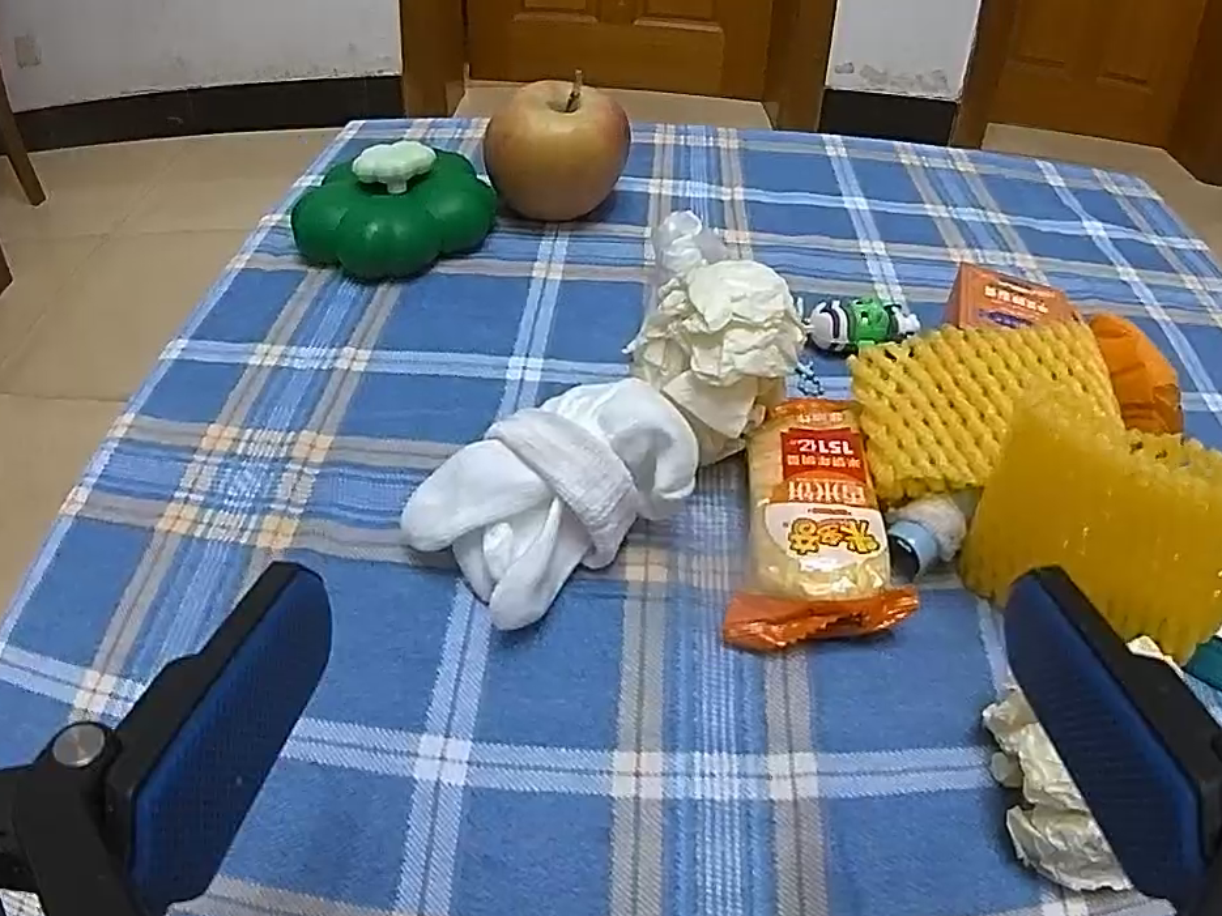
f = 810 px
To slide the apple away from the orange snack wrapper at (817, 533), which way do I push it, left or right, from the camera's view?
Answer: left
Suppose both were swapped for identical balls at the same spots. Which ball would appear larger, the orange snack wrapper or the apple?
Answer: the orange snack wrapper
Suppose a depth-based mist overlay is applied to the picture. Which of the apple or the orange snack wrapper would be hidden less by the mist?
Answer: the orange snack wrapper
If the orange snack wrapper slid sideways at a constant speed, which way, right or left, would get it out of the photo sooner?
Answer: right
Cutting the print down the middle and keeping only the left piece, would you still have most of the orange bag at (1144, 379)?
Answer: no
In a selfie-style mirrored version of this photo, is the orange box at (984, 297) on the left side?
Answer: yes
